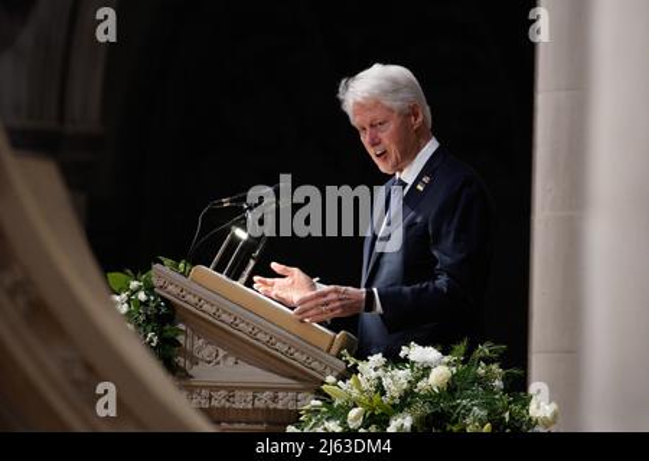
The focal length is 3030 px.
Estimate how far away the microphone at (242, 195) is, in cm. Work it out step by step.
Opposite edges: (208, 204), (279, 187)
Real size parallel to the image plane: about 36.6 cm
Size in pixels = sqrt((279 - 208)^2 + (204 - 187)^2) = 73 px
Depth = focal length * real size / size in pixels = 3030 * 36.6 / 73 = 1519.2 cm
